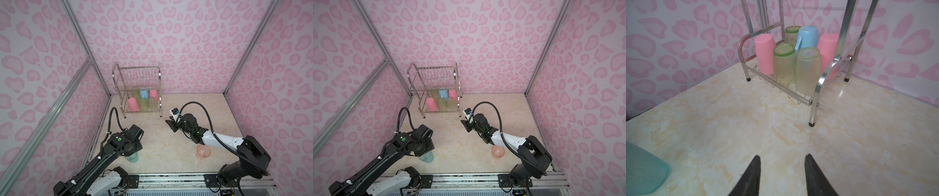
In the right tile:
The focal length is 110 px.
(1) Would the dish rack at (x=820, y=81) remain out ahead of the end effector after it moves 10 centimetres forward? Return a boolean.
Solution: True
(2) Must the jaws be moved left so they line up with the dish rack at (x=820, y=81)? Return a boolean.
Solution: False
